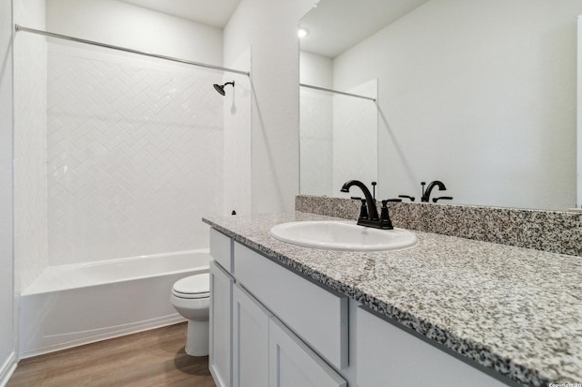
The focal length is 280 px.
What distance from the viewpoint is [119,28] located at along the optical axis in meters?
2.60

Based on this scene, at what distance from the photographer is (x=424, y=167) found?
110 centimetres

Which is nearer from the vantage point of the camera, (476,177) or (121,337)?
(476,177)

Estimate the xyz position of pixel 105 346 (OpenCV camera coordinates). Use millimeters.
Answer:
(-1267, 1045, 1926)

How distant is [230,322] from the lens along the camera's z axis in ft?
3.84

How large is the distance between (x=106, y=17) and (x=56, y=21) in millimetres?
377

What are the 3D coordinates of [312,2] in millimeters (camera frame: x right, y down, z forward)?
(119, -1093, 1629)

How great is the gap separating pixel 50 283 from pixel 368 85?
8.09 feet

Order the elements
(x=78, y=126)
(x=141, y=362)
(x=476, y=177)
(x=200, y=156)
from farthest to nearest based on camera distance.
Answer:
(x=200, y=156)
(x=78, y=126)
(x=141, y=362)
(x=476, y=177)

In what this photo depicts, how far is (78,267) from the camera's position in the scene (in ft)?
7.75

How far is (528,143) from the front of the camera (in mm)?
797

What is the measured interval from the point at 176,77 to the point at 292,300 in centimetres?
284

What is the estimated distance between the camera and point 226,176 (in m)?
3.02

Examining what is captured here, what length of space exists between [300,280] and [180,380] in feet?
4.52

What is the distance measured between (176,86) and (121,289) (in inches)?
77.1

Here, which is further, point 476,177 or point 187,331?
point 187,331

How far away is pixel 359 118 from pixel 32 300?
2.29 m

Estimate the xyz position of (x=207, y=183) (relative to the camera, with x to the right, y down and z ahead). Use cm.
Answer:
(-89, -11, 303)

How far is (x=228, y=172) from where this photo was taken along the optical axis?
117 inches

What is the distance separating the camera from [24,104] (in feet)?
6.25

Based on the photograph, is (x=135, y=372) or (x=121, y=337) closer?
(x=135, y=372)

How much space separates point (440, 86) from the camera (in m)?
1.04

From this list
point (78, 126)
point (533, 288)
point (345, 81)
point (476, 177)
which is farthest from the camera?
point (78, 126)
